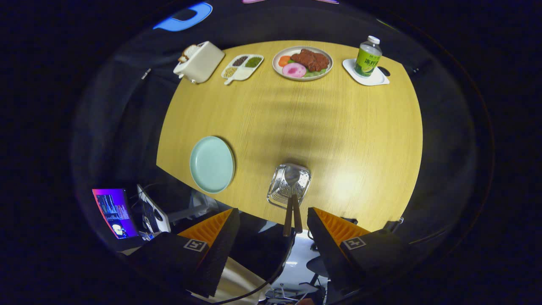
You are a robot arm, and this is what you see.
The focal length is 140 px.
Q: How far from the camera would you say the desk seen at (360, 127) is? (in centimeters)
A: I'd estimate 31.4 centimeters.
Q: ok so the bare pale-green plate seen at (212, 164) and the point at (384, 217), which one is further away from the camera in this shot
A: The farther one is the bare pale-green plate seen at (212, 164).
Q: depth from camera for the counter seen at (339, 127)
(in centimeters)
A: Estimated at 33.3 centimeters.
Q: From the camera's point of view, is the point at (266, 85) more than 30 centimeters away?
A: yes
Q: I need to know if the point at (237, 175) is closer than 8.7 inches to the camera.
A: no
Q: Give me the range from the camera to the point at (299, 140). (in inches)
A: Looks like 14.5 inches.
